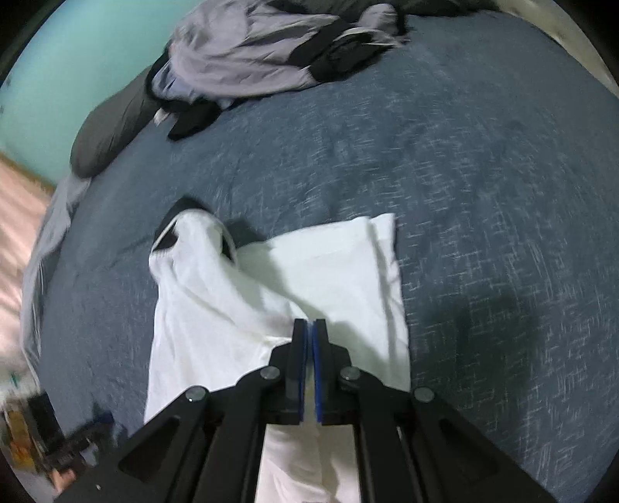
- the spot at 121,214 distance from lens: 37.2 cm
- the spot at 240,224 camera depth: 21.6 cm
- the spot at 194,166 distance from viewpoint: 31.1 cm
- the spot at 468,274 distance from viewpoint: 12.8 cm
- foreground pick, the spot at 325,433 vs the spot at 253,273: the spot at 325,433
- the spot at 194,151 camera depth: 33.5 cm
- the spot at 253,273 ↔ the spot at 194,166 distance: 24.3 cm
